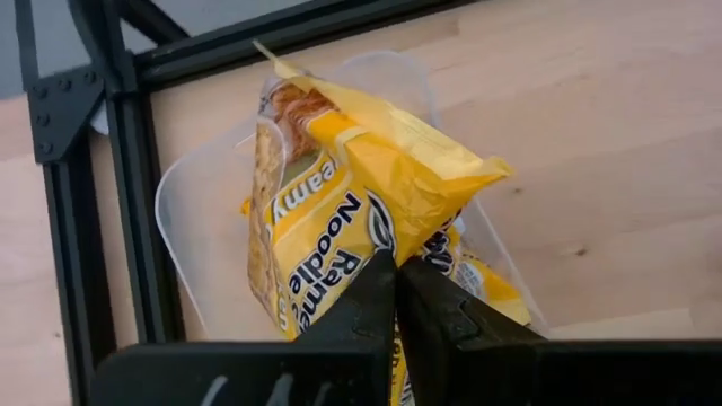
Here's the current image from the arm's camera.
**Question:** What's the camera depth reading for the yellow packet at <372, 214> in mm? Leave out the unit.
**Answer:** 103

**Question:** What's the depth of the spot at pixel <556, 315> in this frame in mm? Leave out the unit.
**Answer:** 215

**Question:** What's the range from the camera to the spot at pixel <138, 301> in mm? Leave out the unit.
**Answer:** 236

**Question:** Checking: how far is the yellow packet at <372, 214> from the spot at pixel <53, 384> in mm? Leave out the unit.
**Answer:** 303

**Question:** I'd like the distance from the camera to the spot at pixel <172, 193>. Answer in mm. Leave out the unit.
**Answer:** 258

